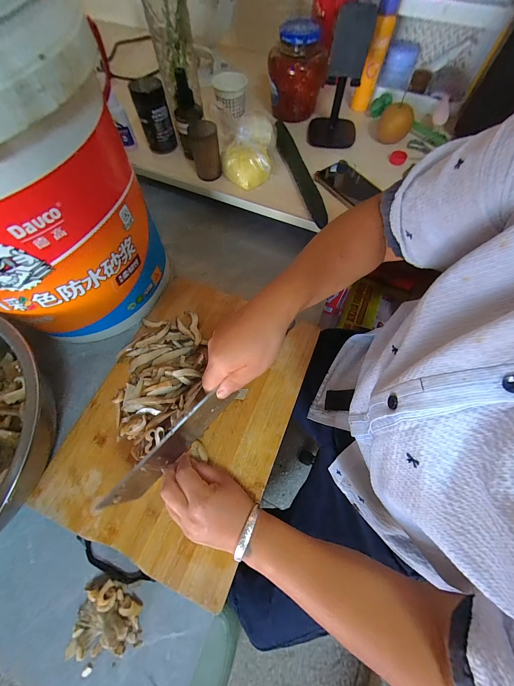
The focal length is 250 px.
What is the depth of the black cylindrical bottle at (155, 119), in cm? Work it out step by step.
Opposite edges: (143, 76), (164, 154)
True span ~ 16.7 cm
Span in pixels = sqrt((164 - 143)**2 + (154 - 76)**2) = 81 px
Distance = focal length * true span / span in pixels = 250 * 16.7 / 81 = 51.5 cm
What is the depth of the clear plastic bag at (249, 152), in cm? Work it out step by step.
Opposite edges: (255, 113), (242, 189)
True span ~ 14.9 cm
Span in pixels = sqrt((255 - 242)**2 + (189 - 113)**2) = 77 px
Distance = focal length * true span / span in pixels = 250 * 14.9 / 77 = 48.4 cm
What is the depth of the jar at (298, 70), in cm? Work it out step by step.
Opposite edges: (298, 18), (298, 122)
True span ~ 22.8 cm
Span in pixels = 122 - 18 = 104 px
Distance = focal length * true span / span in pixels = 250 * 22.8 / 104 = 54.8 cm
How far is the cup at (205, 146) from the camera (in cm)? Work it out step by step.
Opposite edges: (201, 119), (209, 181)
True span ~ 12.3 cm
Span in pixels = sqrt((209 - 201)**2 + (181 - 119)**2) = 63 px
Distance = focal length * true span / span in pixels = 250 * 12.3 / 63 = 48.8 cm
